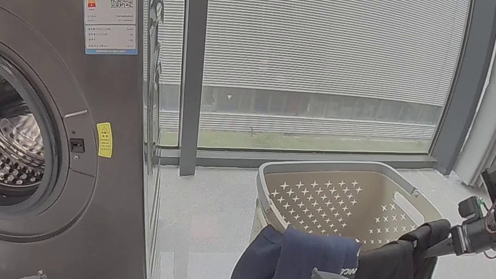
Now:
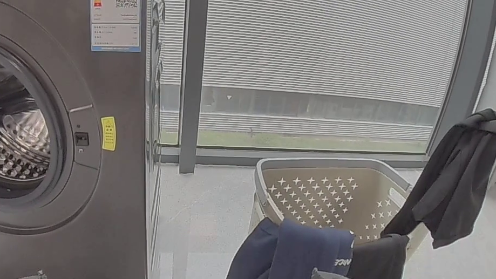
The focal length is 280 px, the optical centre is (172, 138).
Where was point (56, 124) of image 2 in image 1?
[51, 130]
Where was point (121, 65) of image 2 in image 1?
[117, 68]
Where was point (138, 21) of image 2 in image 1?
[134, 22]
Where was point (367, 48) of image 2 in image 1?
[369, 48]
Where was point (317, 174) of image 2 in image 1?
[320, 177]
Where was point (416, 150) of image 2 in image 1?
[419, 150]
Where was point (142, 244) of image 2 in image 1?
[141, 252]
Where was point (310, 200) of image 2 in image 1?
[313, 204]
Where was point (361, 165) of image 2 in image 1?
[364, 168]
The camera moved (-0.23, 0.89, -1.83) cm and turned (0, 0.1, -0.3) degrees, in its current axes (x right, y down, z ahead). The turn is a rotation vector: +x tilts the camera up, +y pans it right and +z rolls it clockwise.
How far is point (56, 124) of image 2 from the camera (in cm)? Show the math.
Same point in image 1: (51, 130)
Lens distortion: too large to triangulate
Estimated depth ≈ 41.5 cm
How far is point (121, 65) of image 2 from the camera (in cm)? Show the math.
Same point in image 1: (117, 68)
Lens distortion: small
Corrected for the turn = (117, 68) rotated by (0, -0.1, 0.3) degrees = (117, 68)
Shift in x = 117 - 121 = -4 px, too small to triangulate
Estimated depth ≈ 36.6 cm
